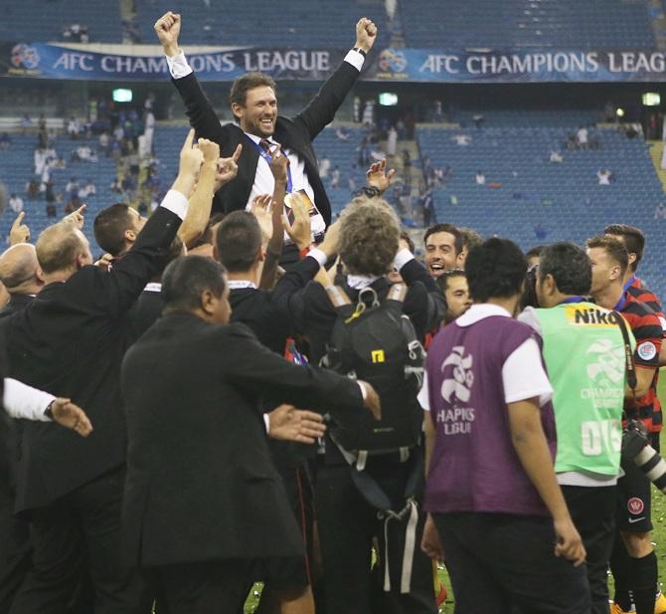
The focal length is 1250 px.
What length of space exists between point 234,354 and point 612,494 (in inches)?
83.7

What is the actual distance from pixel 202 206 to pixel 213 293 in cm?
142

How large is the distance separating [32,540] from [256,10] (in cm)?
4348

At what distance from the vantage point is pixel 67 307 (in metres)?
5.89

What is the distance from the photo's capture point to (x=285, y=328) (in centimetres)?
598

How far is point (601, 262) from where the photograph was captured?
23.3ft

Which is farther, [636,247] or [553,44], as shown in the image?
[553,44]

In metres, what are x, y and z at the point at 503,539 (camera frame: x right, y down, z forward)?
(0.67, 0.92, 4.93)

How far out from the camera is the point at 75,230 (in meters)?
6.30

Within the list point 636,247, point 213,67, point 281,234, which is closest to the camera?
point 281,234

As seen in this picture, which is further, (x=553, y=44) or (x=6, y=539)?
(x=553, y=44)

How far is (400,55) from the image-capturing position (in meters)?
44.6

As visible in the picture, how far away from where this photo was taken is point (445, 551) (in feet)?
17.0

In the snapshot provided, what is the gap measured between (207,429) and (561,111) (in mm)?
44105

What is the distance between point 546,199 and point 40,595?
38915mm

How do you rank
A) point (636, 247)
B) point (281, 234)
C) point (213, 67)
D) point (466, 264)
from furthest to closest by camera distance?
point (213, 67) → point (636, 247) → point (281, 234) → point (466, 264)

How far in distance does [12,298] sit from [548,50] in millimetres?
40280

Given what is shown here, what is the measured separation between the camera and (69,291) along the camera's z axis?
19.4ft

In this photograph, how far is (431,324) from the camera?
595 cm

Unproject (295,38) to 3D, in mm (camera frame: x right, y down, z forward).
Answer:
(-1382, -9948, 46188)

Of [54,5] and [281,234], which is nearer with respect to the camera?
[281,234]

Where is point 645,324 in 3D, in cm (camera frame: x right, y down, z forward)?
(177, 10, 707)

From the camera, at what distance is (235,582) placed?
4957 millimetres
